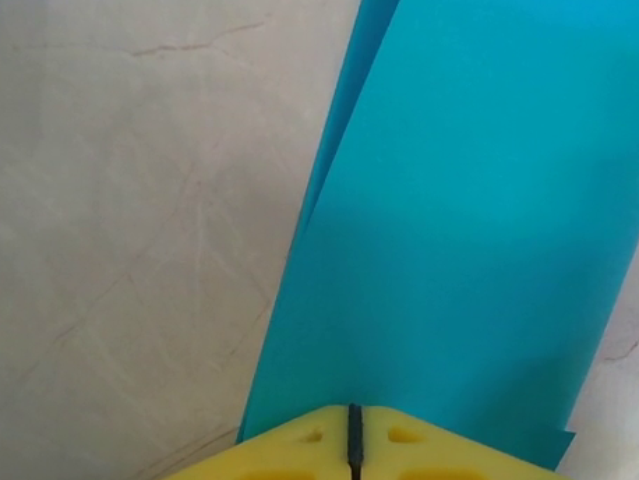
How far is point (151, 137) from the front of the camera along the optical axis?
65 millimetres

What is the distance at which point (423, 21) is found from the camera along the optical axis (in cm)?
8.3

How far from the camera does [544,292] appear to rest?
0.119 metres

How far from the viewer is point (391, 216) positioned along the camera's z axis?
0.088 metres

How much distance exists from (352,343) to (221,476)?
0.099ft

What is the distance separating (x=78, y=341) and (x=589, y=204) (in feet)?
0.351

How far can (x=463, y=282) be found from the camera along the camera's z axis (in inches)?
4.02

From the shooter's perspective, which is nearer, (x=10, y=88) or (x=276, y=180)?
(x=10, y=88)

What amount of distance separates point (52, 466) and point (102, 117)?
42 mm

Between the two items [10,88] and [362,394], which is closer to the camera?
[10,88]

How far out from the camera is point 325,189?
0.265 feet

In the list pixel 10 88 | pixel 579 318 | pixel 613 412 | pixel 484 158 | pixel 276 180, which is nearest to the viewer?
pixel 10 88

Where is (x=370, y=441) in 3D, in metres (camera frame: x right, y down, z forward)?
(0.007, 0.028, 0.076)

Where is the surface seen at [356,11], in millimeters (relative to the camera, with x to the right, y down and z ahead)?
(5, -32, 77)

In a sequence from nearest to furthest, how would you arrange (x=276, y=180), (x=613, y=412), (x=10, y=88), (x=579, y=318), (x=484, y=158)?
(x=10, y=88) → (x=276, y=180) → (x=484, y=158) → (x=579, y=318) → (x=613, y=412)

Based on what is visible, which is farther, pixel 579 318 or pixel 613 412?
pixel 613 412

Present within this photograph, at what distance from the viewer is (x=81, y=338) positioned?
0.065 m

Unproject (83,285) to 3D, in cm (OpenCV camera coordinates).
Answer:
(-2.7, 0.5, 6.4)

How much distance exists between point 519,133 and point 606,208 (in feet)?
0.134

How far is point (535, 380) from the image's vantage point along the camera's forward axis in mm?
125

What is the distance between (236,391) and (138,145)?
3.8cm

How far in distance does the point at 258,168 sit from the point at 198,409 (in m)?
0.034

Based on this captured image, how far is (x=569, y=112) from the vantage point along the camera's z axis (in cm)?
10.9
